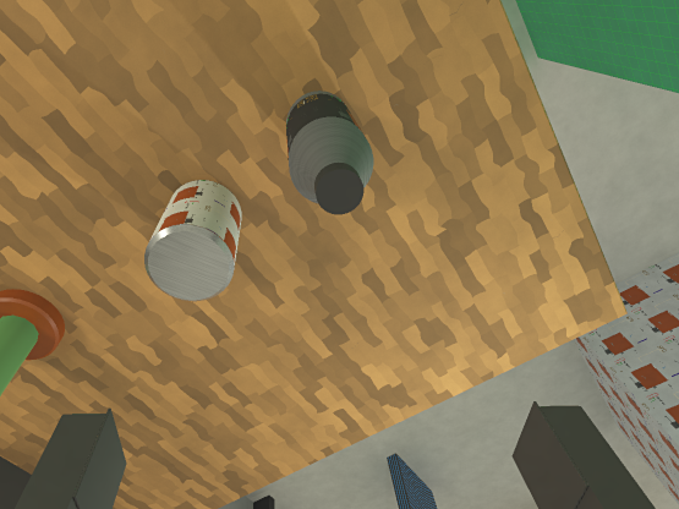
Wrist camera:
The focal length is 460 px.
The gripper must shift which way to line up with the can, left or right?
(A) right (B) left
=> B
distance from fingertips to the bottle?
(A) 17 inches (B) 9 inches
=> B
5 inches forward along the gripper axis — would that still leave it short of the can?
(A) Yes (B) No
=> A
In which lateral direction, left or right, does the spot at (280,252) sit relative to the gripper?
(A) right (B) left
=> B
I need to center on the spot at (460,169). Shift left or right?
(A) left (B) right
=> B
